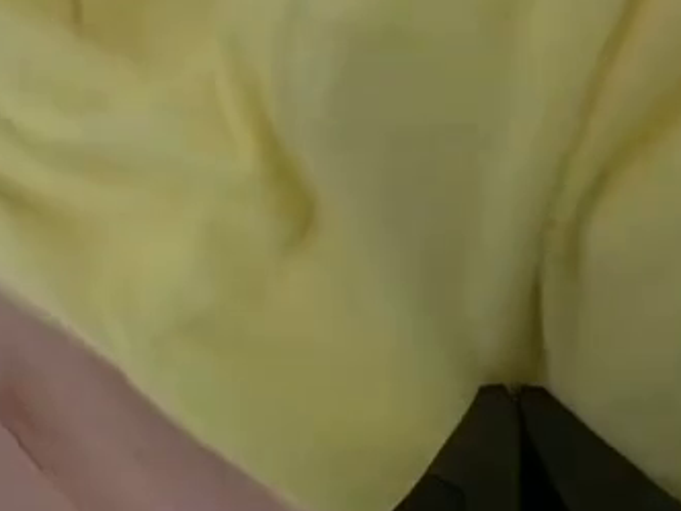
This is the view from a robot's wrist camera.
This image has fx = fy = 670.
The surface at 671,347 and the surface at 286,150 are 3 inches apart.
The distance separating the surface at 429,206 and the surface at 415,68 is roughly 1 inch.
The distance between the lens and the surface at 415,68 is 4 inches.
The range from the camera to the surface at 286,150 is 5 inches.
